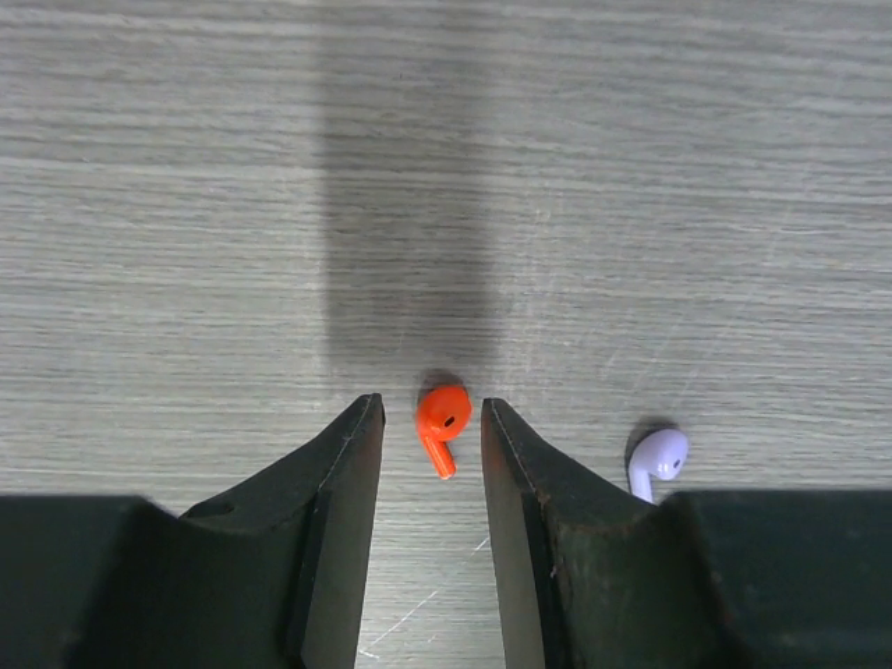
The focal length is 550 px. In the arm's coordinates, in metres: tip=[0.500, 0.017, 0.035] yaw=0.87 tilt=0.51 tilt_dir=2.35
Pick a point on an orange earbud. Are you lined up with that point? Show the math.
Orange earbud: pixel (443, 410)
Going straight down, the gripper lands at: (428, 379)
Gap right in the image ≈ 0.004 m
Gap up in the image ≈ -0.007 m
Image right, in the arm's axes = (cos(yaw), sin(yaw)) = (cos(0.87), sin(0.87)) = (0.645, 0.764)
Image up, in the arm's axes = (-sin(yaw), cos(yaw)) = (-0.764, 0.645)
Move = gap right × image right + gap up × image up = 0.004 × (0.645, 0.764) + (-0.007) × (-0.764, 0.645) = (0.008, -0.001) m
Goal = tip + move = (0.500, 0.017) + (0.008, -0.001) = (0.508, 0.016) m
Length of the move = √(0.008² + (-0.001)²) = 0.008 m
Lined up (within 0.02 m)? 0.008 < 0.02, so yes
